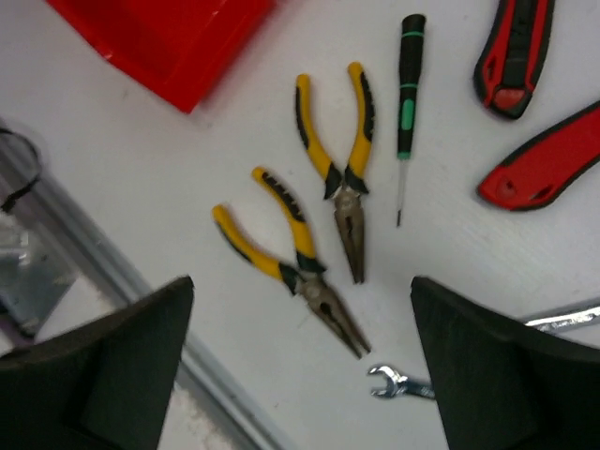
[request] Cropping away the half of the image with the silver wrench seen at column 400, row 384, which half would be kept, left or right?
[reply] Left
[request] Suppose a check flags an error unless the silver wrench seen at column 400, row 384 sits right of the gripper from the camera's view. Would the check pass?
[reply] Yes
